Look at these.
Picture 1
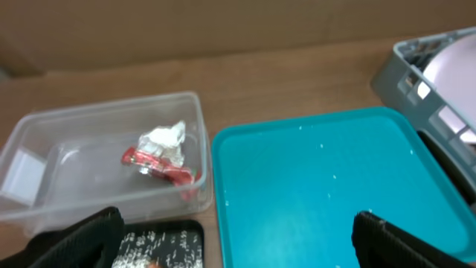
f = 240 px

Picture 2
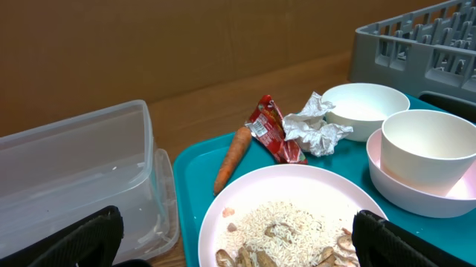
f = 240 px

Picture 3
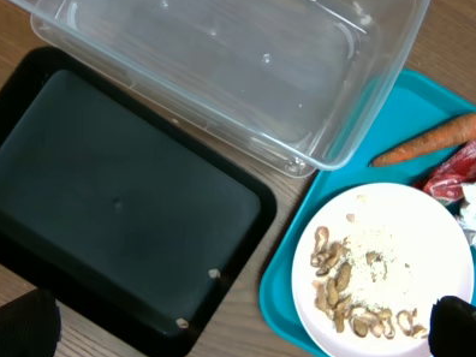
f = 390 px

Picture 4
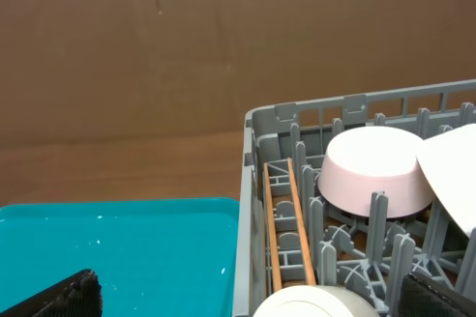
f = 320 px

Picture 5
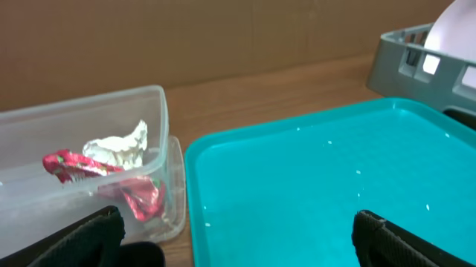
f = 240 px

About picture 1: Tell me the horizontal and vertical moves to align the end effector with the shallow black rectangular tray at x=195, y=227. The offset is 7.2 cm to the left and 24.3 cm down.
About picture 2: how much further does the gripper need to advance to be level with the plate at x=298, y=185 16.6 cm more.
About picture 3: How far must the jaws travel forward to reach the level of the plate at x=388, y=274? 23.8 cm forward.
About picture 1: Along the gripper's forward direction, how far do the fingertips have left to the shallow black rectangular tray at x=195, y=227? About 22.0 cm, forward only.
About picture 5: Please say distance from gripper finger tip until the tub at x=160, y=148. Around 15.6 cm, I'd say.
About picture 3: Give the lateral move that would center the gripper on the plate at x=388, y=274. Around 14.4 cm to the right.
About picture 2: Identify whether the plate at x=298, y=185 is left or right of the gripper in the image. right
